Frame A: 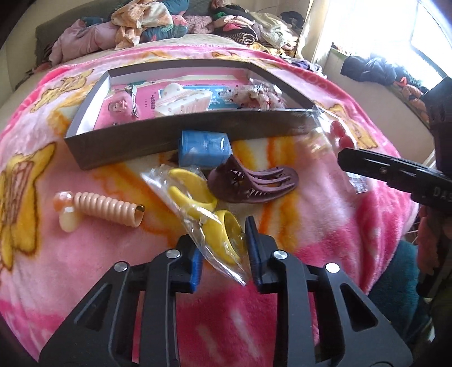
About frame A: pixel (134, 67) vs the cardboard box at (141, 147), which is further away Looks like pixel (134, 67).
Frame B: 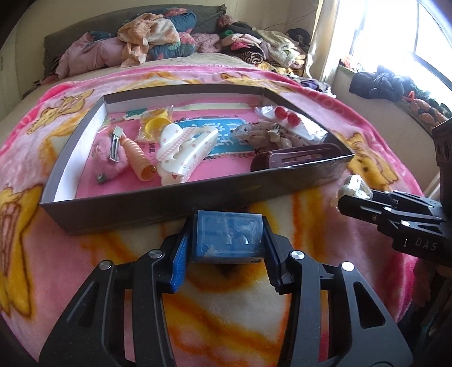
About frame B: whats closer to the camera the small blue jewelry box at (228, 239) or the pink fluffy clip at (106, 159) The small blue jewelry box is closer to the camera.
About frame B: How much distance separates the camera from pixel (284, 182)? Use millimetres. Around 136 millimeters.
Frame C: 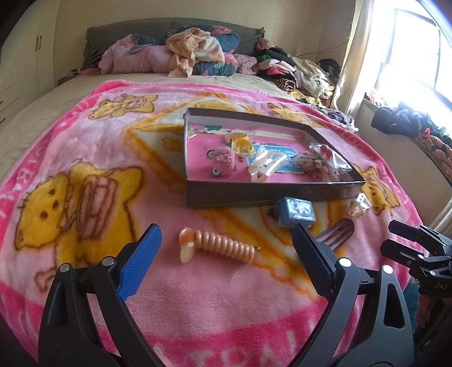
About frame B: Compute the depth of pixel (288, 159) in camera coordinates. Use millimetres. Roughly 154 millimeters from the viewpoint.
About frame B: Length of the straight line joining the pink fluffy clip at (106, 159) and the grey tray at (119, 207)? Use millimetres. That's roughly 57 millimeters.
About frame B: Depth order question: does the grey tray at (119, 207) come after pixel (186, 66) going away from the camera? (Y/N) N.
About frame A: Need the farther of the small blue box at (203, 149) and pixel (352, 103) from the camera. Pixel (352, 103) sits farther back.
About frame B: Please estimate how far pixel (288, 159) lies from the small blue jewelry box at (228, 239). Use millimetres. roughly 98 millimeters
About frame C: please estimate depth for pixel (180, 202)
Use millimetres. About 192 millimeters.
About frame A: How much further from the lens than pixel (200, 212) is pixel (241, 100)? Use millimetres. By about 119 millimeters.
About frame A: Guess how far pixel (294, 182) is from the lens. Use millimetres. 161 millimeters or so.
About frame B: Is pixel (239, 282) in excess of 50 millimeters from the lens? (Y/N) Y.
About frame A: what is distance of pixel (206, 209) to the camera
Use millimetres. Close to 104 millimeters.
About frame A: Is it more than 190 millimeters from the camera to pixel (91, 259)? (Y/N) N.
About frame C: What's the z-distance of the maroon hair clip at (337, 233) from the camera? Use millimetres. Depth: 193 millimeters.
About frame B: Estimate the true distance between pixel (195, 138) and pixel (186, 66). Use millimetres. approx 583 millimeters
